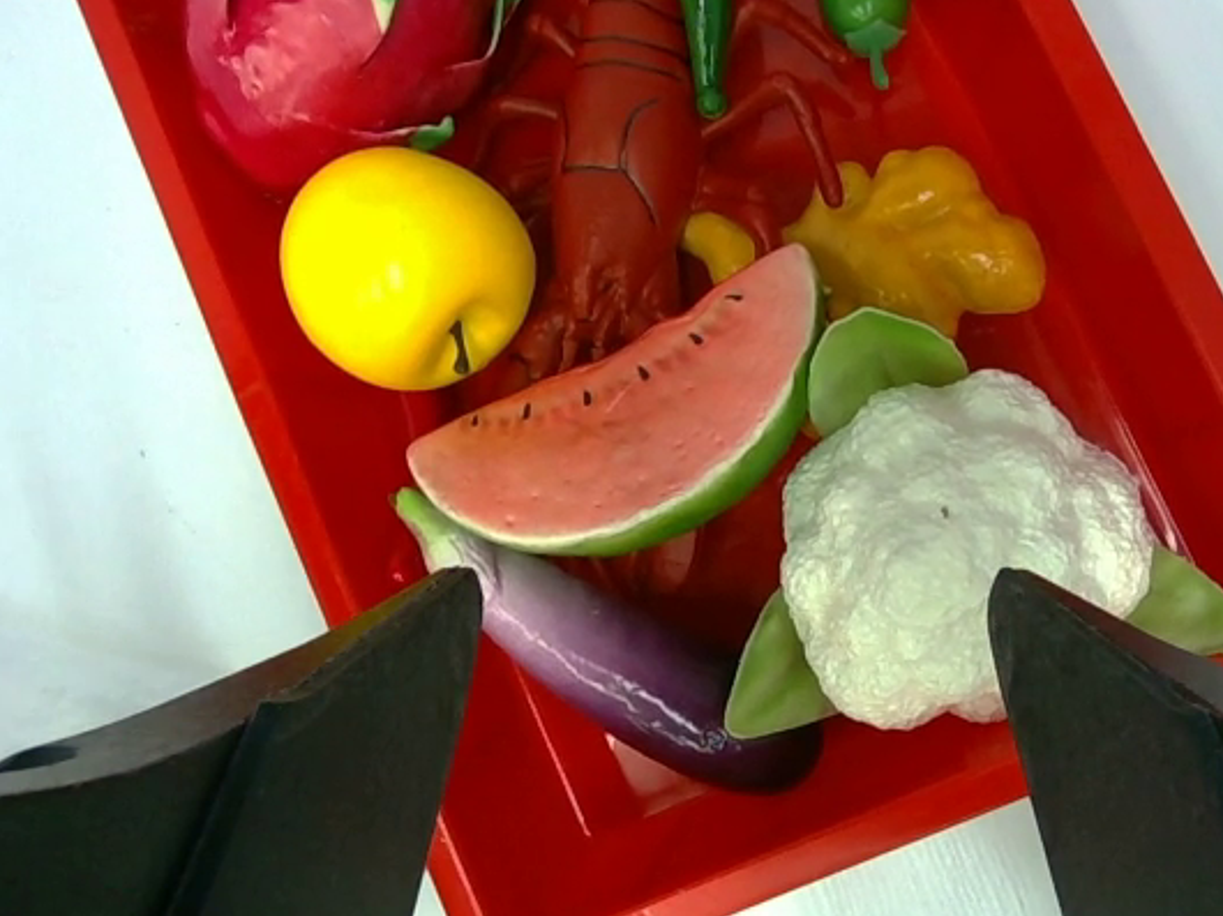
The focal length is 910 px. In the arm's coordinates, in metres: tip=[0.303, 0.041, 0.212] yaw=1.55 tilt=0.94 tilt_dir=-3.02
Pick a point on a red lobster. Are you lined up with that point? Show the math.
Red lobster: at (626, 174)
Where the gripper would land, going straight down: (815, 561)
Error right in the picture ≈ -0.063 m
Error up in the picture ≈ 0.130 m
Picture right, in the arm's axes = (cos(yaw), sin(yaw)) = (cos(1.55), sin(1.55)) = (0.021, 1.000)
Picture up, in the arm's axes = (-sin(yaw), cos(yaw)) = (-1.000, 0.021)
Move = error right * picture right + error up * picture up = -0.063 * (0.021, 1.000) + 0.130 * (-1.000, 0.021) = (-0.131, -0.060) m
Goal = tip + move = (0.303, 0.041) + (-0.131, -0.060) = (0.172, -0.019) m
Distance to move = sqrt((-0.131)^2 + (-0.060)^2) = 0.144 m
Lined up (within 0.02 m)? 0.144 >= 0.02, so no
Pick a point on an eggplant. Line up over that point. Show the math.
Eggplant: at (647, 681)
Where the gripper would land, going straight down: (815, 561)
Error right in the picture ≈ -0.058 m
Error up in the picture ≈ -0.041 m
Picture right, in the arm's axes = (cos(yaw), sin(yaw)) = (cos(1.55), sin(1.55)) = (0.021, 1.000)
Picture up, in the arm's axes = (-sin(yaw), cos(yaw)) = (-1.000, 0.021)
Move = error right * picture right + error up * picture up = -0.058 * (0.021, 1.000) + (-0.041) * (-1.000, 0.021) = (0.040, -0.059) m
Goal = tip + move = (0.303, 0.041) + (0.040, -0.059) = (0.343, -0.018) m
Distance to move = sqrt(0.040^2 + (-0.059)^2) = 0.071 m
Lined up to begin with (within 0.02 m)? 0.071 >= 0.02, so no
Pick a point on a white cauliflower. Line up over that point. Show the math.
White cauliflower: at (965, 481)
Where the gripper would land, going straight down: (815, 561)
Error right in the picture ≈ 0.045 m
Error up in the picture ≈ 0.023 m
Picture right, in the arm's axes = (cos(yaw), sin(yaw)) = (cos(1.55), sin(1.55)) = (0.021, 1.000)
Picture up, in the arm's axes = (-sin(yaw), cos(yaw)) = (-1.000, 0.021)
Move = error right * picture right + error up * picture up = 0.045 * (0.021, 1.000) + 0.023 * (-1.000, 0.021) = (-0.022, 0.045) m
Goal = tip + move = (0.303, 0.041) + (-0.022, 0.045) = (0.281, 0.086) m
Distance to move = sqrt((-0.022)^2 + 0.045^2) = 0.050 m
Lined up to begin with (within 0.02 m)? 0.050 >= 0.02, so no
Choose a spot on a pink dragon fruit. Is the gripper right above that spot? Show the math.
Pink dragon fruit: at (340, 24)
Where the gripper would land, going straight down: (815, 561)
Error right in the picture ≈ -0.148 m
Error up in the picture ≈ 0.172 m
Picture right, in the arm's axes = (cos(yaw), sin(yaw)) = (cos(1.55), sin(1.55)) = (0.021, 1.000)
Picture up, in the arm's axes = (-sin(yaw), cos(yaw)) = (-1.000, 0.021)
Move = error right * picture right + error up * picture up = -0.148 * (0.021, 1.000) + 0.172 * (-1.000, 0.021) = (-0.175, -0.144) m
Goal = tip + move = (0.303, 0.041) + (-0.175, -0.144) = (0.128, -0.103) m
Distance to move = sqrt((-0.175)^2 + (-0.144)^2) = 0.227 m
Lined up (within 0.02 m)? 0.227 >= 0.02, so no
